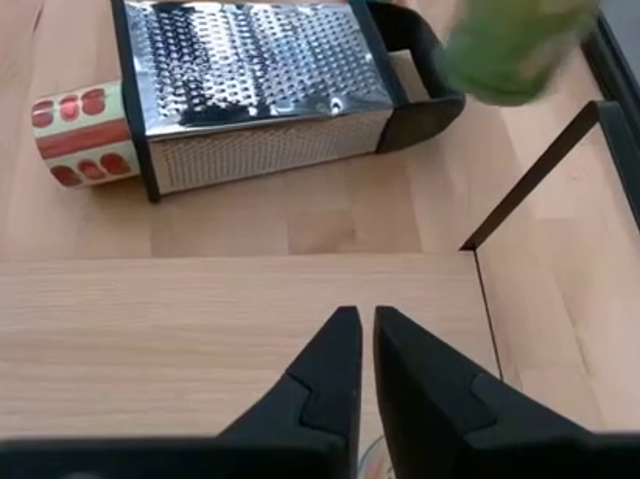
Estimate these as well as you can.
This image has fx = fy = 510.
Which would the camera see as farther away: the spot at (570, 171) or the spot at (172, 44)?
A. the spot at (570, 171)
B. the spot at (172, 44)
A

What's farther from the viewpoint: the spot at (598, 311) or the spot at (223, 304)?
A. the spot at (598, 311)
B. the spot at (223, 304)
A

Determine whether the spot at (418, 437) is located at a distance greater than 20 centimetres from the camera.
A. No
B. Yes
A

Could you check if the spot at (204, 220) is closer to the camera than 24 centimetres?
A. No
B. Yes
A

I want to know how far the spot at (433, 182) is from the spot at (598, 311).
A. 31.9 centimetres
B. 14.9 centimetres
B

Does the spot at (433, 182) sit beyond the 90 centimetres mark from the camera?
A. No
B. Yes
A

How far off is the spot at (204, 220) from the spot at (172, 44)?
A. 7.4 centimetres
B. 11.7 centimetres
B

